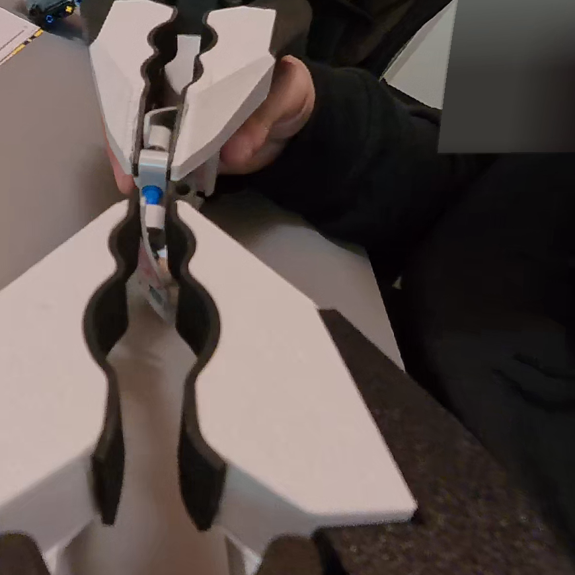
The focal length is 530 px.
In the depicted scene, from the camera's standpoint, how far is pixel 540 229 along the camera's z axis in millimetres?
337

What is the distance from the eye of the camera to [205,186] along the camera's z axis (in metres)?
0.201

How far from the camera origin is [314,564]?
6.2 centimetres

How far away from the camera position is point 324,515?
68 mm

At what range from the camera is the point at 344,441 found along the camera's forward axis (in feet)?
0.257

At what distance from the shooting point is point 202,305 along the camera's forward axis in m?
0.100

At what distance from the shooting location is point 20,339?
0.268ft

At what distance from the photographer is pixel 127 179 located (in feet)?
0.716
